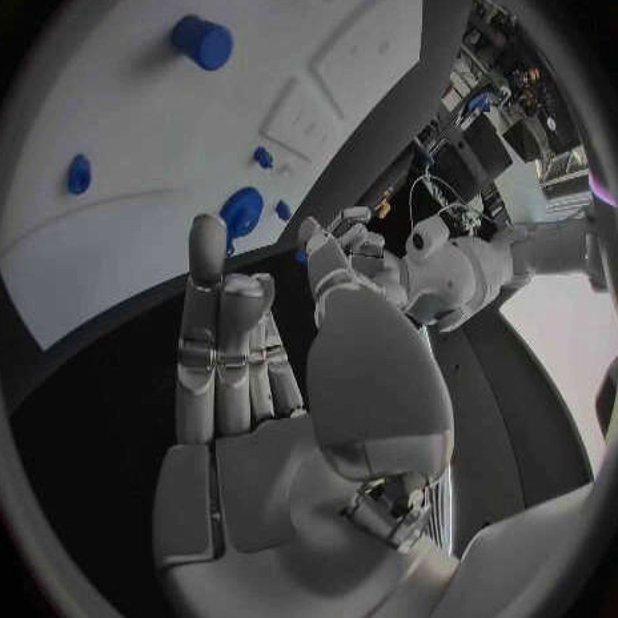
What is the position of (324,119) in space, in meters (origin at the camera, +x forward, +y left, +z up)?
(0.163, -0.018, 0.175)

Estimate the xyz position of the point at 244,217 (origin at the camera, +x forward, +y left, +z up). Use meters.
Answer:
(0.188, 0.073, 0.084)

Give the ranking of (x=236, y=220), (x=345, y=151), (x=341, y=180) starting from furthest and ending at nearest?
(x=341, y=180) → (x=345, y=151) → (x=236, y=220)

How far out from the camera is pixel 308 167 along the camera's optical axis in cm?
23.4

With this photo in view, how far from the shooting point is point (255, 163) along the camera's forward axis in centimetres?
15.9

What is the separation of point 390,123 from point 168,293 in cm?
49.0

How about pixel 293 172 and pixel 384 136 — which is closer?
pixel 293 172

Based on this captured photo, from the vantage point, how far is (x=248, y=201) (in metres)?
0.179

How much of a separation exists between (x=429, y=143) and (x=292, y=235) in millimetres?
1094

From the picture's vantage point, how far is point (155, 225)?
115mm

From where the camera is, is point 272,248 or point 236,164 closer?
point 236,164

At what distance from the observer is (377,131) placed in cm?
28.8

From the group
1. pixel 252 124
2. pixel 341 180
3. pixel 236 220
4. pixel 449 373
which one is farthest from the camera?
pixel 449 373

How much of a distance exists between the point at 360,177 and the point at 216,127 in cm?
45.7

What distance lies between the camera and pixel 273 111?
119 millimetres

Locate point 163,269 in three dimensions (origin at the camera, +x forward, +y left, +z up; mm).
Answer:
(158, 161, 35)

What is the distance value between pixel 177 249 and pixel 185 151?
3.76 inches

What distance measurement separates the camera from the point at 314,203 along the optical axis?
0.382 meters

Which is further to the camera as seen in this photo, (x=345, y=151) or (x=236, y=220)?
(x=345, y=151)

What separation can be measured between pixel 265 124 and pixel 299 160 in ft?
0.288

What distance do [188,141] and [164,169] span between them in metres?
0.023

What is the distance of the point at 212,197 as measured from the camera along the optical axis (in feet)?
0.492

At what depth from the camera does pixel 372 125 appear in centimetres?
26.1
